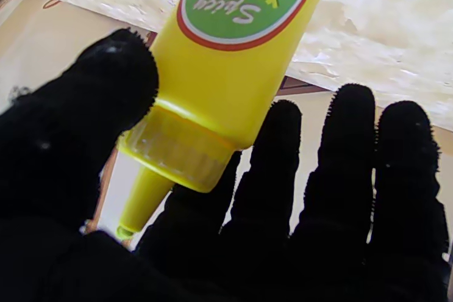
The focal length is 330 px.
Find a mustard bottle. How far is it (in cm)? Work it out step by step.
Location: (225, 44)
Edges: (166, 25), (282, 79)
Apparent size = √((282 − 166)² + (79 − 25)²) = 128 px
Physical size ≈ 4.3 cm
Distance = focal length × physical size ÷ apparent size = 330 × 4.3 ÷ 128 = 11.1 cm
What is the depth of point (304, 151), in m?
0.375
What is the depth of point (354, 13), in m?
0.217
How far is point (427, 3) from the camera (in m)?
0.181
